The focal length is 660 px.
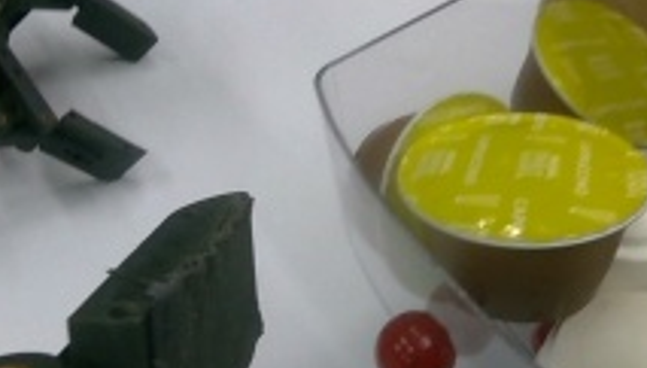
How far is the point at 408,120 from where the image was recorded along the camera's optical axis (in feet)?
0.522

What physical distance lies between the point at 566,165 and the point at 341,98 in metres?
0.053

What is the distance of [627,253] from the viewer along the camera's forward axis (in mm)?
147

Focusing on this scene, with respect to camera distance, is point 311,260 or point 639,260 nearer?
point 639,260

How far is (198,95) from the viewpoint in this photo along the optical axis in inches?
14.77

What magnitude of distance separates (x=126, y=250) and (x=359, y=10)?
0.743ft

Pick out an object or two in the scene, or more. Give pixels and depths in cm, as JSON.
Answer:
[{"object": "small red knob", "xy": [414, 351], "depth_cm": 13.1}]

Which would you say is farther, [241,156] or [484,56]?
[241,156]

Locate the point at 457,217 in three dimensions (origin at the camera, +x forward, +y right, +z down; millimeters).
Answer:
(123, 25, 6)

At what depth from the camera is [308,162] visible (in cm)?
34.3

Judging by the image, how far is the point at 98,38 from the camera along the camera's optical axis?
382mm

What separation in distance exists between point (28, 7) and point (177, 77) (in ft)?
0.259

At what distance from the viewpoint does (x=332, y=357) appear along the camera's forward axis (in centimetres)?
26.9

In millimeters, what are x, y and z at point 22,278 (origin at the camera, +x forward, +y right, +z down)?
(292, -124, 39)

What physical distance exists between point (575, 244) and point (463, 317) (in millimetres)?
25

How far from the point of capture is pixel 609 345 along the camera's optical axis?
0.128m

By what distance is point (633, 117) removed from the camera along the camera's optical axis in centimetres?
16.7

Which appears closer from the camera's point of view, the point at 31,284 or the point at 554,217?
the point at 554,217
